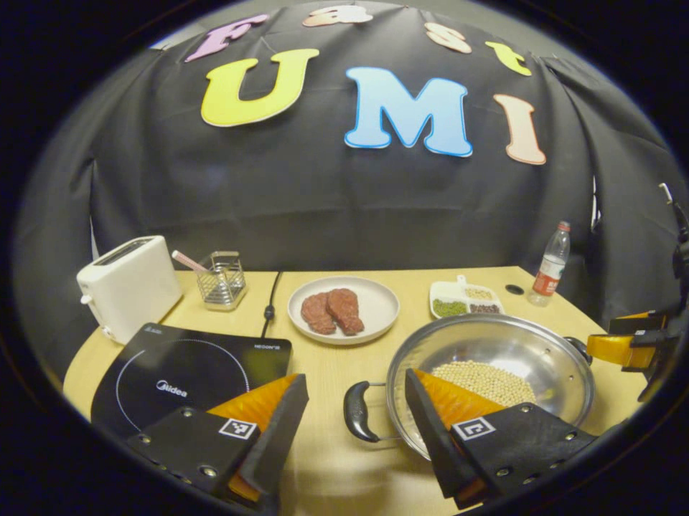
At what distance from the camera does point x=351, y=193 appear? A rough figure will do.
596 mm.
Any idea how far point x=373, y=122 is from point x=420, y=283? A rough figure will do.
512 mm.
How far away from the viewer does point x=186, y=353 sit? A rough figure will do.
235 mm.
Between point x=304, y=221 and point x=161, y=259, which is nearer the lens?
Point x=161, y=259.
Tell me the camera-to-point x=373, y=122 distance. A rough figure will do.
514 mm.
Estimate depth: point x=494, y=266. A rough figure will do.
719 mm.
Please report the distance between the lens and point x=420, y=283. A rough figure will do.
576 mm.
